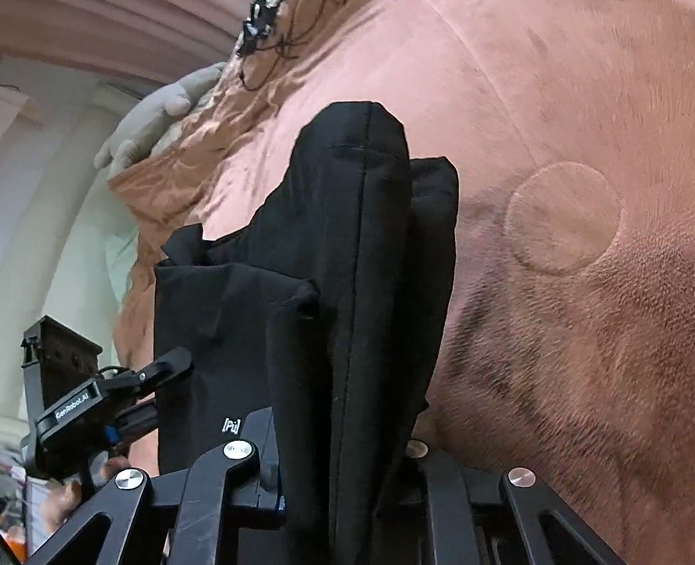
### Depth difference? the spot at (x=104, y=115) vs. the spot at (x=76, y=310). Give it in centimeters.
32.9

### Which sits closer to the camera, the spot at (x=307, y=25) or the spot at (x=113, y=82), in this frame?
spot at (x=307, y=25)

### Taking depth into account, what's the distance between the spot at (x=91, y=305) and the spot at (x=113, y=82)? Give it in centimeters.
119.8

### Does the gap between the lens and the spot at (x=220, y=502) exceed 10 cm?
no

### Quick one: depth of the spot at (x=91, y=305)? Give it in centimeters.
106.7

